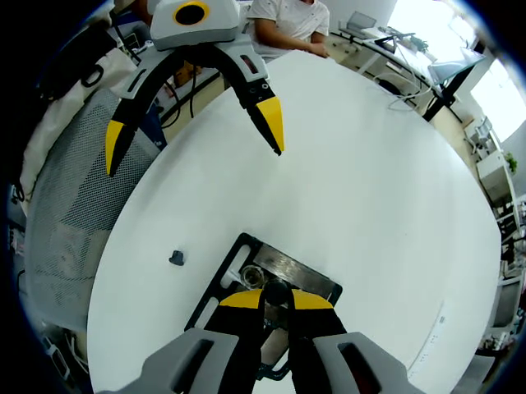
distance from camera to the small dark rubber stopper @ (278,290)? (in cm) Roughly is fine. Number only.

12

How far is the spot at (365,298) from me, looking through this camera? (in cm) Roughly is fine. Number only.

18

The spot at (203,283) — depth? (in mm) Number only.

180

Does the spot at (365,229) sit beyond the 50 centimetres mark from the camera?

no

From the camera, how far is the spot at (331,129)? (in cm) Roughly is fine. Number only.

26

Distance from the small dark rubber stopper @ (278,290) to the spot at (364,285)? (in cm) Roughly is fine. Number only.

14

